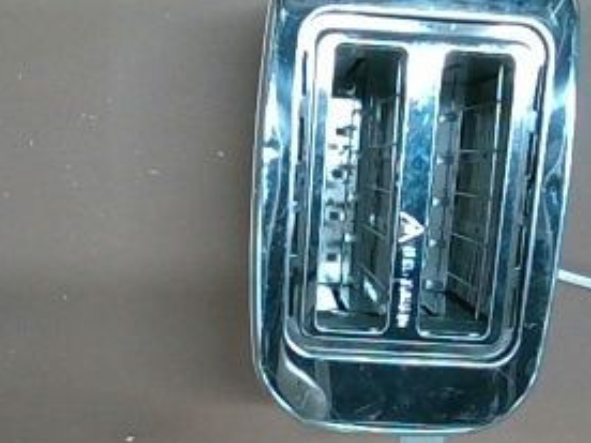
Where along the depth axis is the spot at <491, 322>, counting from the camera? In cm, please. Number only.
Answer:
41.9
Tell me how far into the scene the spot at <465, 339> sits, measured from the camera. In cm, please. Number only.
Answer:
42.1
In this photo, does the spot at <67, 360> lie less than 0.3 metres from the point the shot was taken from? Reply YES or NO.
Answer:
NO
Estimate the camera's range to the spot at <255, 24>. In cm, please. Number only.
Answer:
58.0
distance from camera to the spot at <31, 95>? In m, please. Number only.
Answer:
0.579
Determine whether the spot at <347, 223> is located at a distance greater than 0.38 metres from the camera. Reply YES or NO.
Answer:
YES
